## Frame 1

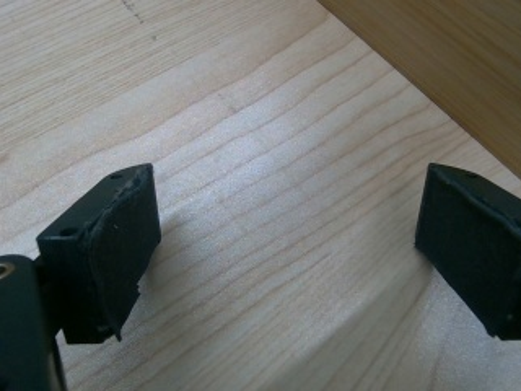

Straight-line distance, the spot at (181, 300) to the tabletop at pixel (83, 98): 79 mm.
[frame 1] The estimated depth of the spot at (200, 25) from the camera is 137 mm.
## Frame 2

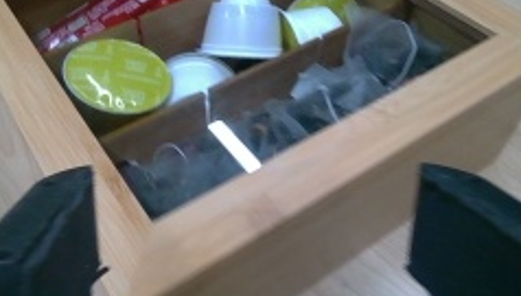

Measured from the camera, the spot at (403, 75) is 251 mm away.
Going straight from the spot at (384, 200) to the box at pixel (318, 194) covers 57 mm.
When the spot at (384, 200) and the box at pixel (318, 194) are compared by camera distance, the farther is the spot at (384, 200).
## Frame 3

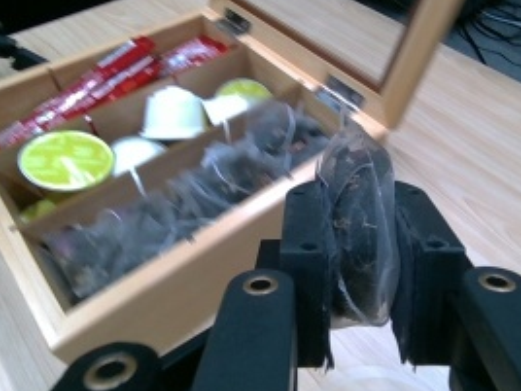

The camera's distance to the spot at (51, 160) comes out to 285 mm.
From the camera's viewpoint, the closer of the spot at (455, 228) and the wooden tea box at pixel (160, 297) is the wooden tea box at pixel (160, 297).
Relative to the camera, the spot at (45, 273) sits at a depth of 233 mm.
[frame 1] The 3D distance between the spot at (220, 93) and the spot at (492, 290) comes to 98 mm.
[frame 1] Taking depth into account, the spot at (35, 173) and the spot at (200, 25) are 81 mm apart.
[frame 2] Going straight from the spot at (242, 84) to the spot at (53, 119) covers 87 mm.
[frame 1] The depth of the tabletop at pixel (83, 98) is 122 mm.
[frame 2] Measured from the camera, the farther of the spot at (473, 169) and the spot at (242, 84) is the spot at (473, 169).
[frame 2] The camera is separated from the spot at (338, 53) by 255 mm.
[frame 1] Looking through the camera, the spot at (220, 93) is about 124 mm away.
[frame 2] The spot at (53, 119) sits 191 mm from the camera.
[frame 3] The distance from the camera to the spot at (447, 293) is 74 mm.
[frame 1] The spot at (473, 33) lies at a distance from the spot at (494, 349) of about 86 mm.
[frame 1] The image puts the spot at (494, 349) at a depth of 89 mm.
